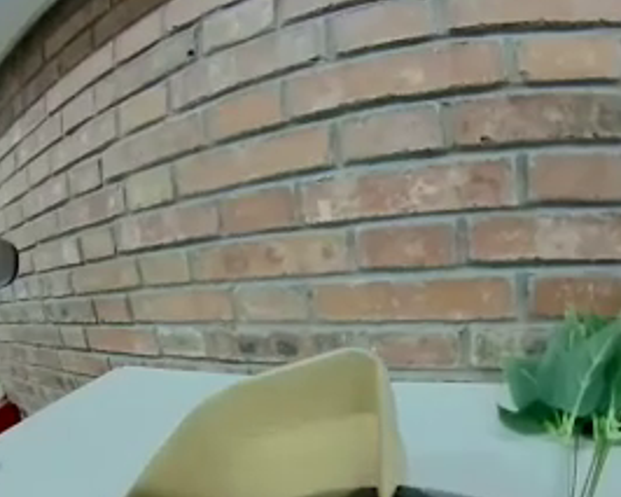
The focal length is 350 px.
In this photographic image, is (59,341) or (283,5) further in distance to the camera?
(59,341)

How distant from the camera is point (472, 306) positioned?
33.1cm

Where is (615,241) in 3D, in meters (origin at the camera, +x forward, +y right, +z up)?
(0.259, 0.284, 0.019)

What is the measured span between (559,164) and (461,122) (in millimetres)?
102

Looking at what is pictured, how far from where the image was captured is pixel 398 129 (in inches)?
13.66

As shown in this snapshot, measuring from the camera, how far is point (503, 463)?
21.0 cm

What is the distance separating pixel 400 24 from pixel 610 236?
11.66 inches

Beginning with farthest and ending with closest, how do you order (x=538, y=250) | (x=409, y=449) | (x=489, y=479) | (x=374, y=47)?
1. (x=374, y=47)
2. (x=538, y=250)
3. (x=409, y=449)
4. (x=489, y=479)

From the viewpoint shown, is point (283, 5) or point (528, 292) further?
point (283, 5)

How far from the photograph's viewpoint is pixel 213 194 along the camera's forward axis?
0.463 metres

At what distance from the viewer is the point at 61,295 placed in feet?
2.266

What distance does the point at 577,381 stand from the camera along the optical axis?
18.4 centimetres

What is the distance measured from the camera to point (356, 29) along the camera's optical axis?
0.354m

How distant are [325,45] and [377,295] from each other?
0.911ft

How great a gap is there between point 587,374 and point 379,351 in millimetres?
233

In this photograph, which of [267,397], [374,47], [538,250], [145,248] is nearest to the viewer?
[267,397]

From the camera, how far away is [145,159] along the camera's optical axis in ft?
1.679

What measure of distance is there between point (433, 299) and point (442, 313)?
18mm

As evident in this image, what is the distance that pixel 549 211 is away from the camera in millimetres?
288

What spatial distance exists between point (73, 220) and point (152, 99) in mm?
290

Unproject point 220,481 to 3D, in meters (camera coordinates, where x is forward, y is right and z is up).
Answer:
(0.154, -0.050, -0.114)

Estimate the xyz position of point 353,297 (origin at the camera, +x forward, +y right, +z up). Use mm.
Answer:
(391, 48, -54)

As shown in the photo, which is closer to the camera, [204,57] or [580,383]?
[580,383]
